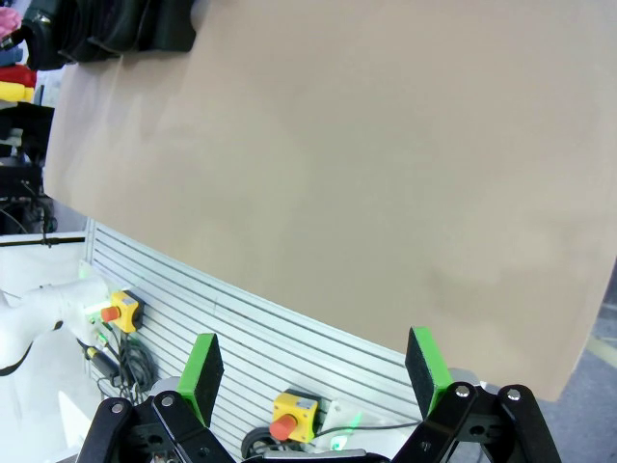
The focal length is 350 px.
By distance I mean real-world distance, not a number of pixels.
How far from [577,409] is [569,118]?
136.5cm

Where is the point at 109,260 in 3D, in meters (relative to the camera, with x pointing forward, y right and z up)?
(0.849, -0.542, -0.060)

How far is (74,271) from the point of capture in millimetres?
1060

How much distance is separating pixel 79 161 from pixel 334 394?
74.2 cm

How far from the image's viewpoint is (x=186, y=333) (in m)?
0.744

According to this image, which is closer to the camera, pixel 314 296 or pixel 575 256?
pixel 575 256

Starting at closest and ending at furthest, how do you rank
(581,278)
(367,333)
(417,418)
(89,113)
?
(581,278) < (367,333) < (417,418) < (89,113)

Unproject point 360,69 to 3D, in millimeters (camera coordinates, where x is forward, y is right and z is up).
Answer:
(409, 65, 215)

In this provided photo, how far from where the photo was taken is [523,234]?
1.134ft

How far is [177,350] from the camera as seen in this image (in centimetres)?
76.2

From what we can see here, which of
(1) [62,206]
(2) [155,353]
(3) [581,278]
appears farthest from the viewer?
(1) [62,206]

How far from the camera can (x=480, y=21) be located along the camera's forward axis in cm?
33.8

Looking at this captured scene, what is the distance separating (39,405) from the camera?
0.863 m

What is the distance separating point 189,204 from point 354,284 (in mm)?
289

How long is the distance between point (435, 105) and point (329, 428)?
1.842 feet

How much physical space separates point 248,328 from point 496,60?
615mm

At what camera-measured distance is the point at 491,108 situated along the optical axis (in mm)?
349

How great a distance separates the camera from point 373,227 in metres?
0.419

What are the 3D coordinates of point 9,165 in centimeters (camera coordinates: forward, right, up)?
(206.0, -244.6, 59.8)

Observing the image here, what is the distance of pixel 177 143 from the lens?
1.768ft

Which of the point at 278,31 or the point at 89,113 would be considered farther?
the point at 89,113

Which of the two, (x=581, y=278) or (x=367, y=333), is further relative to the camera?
(x=367, y=333)

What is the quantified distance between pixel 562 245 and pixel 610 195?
0.090 meters
